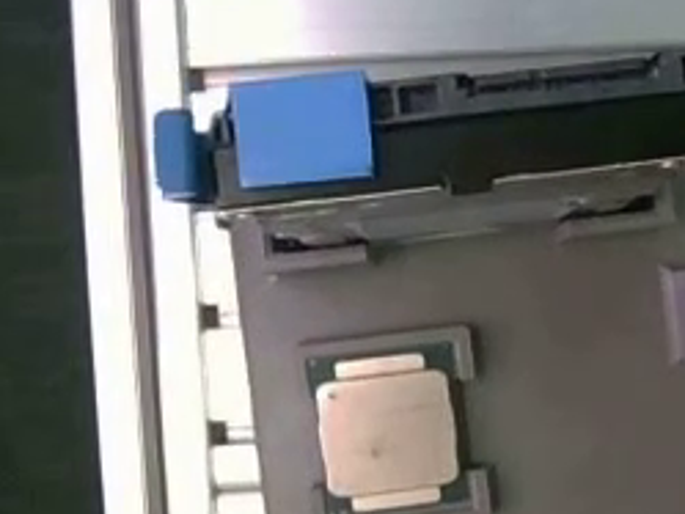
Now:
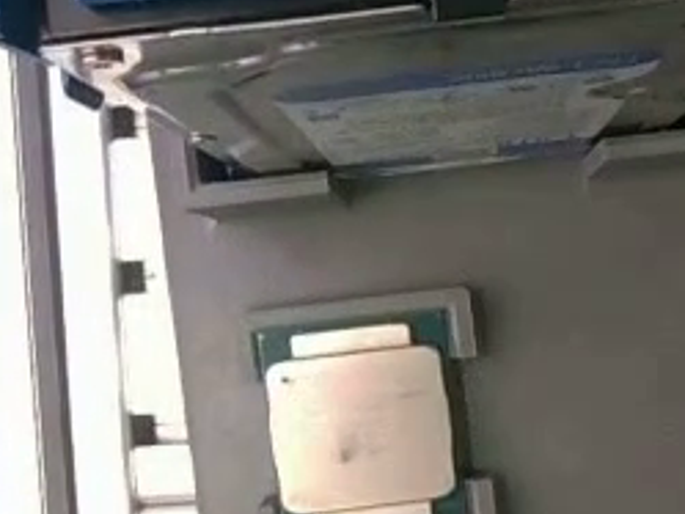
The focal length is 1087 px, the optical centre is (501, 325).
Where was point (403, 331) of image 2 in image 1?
[419, 359]
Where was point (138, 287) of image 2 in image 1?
[216, 323]
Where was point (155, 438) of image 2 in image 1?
[227, 439]
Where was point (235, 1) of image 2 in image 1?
[331, 185]
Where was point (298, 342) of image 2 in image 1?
[341, 367]
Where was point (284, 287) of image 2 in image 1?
[330, 326]
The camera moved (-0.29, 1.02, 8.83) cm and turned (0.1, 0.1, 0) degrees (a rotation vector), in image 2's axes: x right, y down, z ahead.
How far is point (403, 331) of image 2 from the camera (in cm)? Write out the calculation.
In image 1: (419, 359)
Lens distortion: small
Without the rotation = (419, 359) rotated by (-0.1, -0.1, 0) degrees = (417, 361)
Disparity in y = 361 - 331 = 30 px
Pixels from centre = 361 - 325 = 36 px
Depth = (focal length * move down - pixels from centre * move ahead) / disparity = (1087 * 1.02 - 36 * 8.83) / 30 = (1108.74 - 317.88) / 30 = 790.86 / 30 = 26.4 cm
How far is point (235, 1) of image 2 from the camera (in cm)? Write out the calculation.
In image 1: (331, 185)
Lens distortion: small
Without the rotation = (331, 185) rotated by (-0.1, -0.1, 0) degrees = (329, 187)
Disparity in y = 187 - 1 = 186 px
Pixels from centre = 187 - 325 = -138 px
Depth = (focal length * move down - pixels from centre * move ahead) / disparity = (1087 * 1.02 - (-138) * 8.83) / 186 = (1108.74 - (-1218.54)) / 186 = 2327.28 / 186 = 12.5 cm
